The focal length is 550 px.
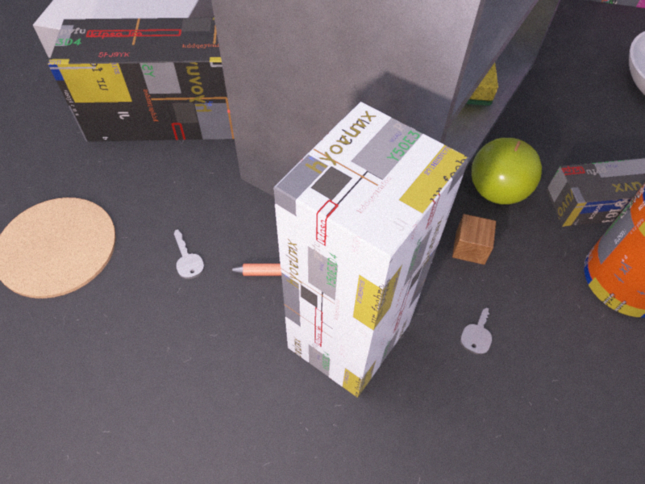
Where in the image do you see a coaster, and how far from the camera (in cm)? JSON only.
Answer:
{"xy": [56, 248], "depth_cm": 48.4}

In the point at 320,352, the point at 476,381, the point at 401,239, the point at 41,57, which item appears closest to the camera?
the point at 401,239

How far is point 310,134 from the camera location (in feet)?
1.386

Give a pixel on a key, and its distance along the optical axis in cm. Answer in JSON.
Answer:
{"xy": [476, 335], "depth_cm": 44.7}

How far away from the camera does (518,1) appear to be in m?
0.419

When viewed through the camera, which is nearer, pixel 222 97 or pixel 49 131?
pixel 222 97

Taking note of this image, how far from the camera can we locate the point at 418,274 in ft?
1.147

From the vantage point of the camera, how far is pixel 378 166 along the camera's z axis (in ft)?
0.906

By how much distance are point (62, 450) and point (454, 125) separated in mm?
455

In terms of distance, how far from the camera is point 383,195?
0.266 m

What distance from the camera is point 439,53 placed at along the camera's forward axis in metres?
0.305

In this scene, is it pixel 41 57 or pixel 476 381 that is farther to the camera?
pixel 41 57

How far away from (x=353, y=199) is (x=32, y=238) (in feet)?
1.163

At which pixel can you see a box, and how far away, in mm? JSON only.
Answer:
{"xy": [360, 239], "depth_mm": 252}

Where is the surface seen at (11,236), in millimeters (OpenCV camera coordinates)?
(-278, -5, 490)

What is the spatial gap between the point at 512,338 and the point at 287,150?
0.241 m

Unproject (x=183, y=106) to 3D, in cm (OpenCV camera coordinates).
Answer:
(-13.3, -12.9, 52.4)

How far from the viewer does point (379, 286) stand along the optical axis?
27.3 centimetres

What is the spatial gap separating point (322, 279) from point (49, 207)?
1.072 ft

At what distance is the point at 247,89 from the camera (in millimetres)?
426
